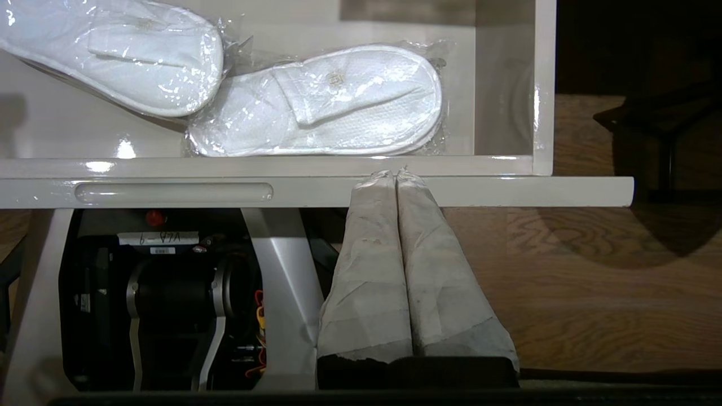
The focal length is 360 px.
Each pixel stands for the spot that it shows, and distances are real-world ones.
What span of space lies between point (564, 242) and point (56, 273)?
0.96 m

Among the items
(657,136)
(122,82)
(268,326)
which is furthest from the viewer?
(657,136)

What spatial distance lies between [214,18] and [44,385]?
617mm

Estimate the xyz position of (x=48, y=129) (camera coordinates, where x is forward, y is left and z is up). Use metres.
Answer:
(0.408, 0.364, 0.087)

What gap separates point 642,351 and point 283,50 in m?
0.98

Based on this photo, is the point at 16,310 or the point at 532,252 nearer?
the point at 16,310

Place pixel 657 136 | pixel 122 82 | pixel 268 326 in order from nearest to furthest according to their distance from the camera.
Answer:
pixel 122 82
pixel 268 326
pixel 657 136

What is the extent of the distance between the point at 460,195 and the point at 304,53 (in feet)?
0.87

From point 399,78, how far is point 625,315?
813 millimetres

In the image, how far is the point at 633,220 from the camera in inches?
31.61

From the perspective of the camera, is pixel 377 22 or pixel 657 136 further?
pixel 657 136

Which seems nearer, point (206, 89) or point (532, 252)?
point (206, 89)

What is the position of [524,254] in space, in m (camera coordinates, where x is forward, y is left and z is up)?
(0.802, -0.357, -0.109)

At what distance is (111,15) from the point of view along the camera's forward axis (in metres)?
0.36

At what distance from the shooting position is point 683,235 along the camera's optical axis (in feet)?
2.65

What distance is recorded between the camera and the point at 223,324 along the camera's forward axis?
606 mm

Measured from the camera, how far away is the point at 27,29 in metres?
0.36

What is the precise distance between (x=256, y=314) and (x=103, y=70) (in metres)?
0.42

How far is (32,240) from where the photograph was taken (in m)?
0.57

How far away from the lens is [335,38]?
15.57 inches

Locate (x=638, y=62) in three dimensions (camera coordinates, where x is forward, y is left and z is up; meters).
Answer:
(0.783, -0.601, 0.315)

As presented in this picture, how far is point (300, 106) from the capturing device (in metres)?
0.36

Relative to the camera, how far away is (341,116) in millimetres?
364
